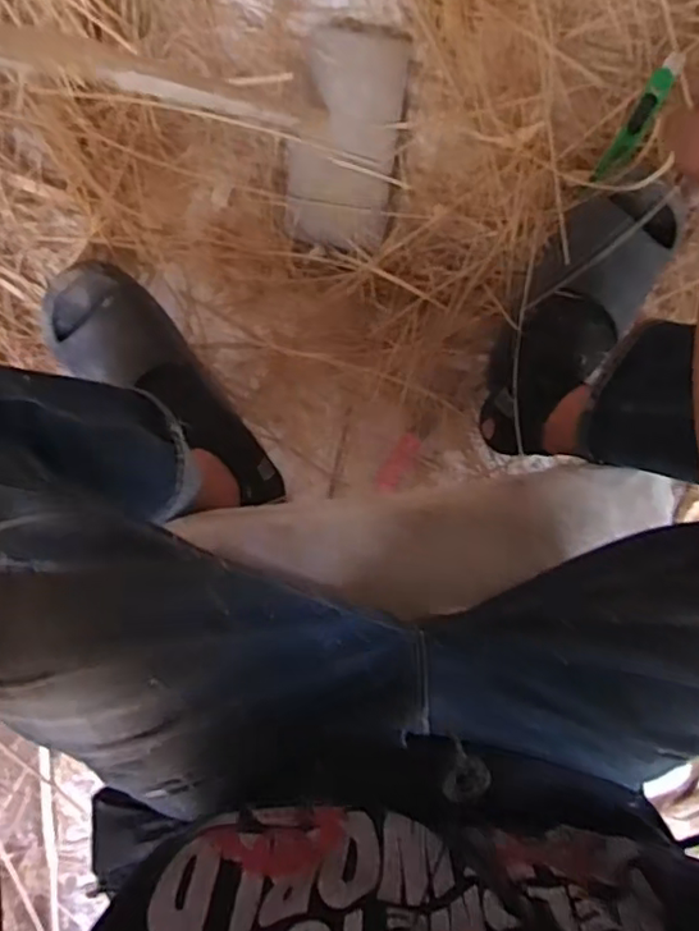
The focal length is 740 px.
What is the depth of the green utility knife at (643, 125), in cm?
75.0
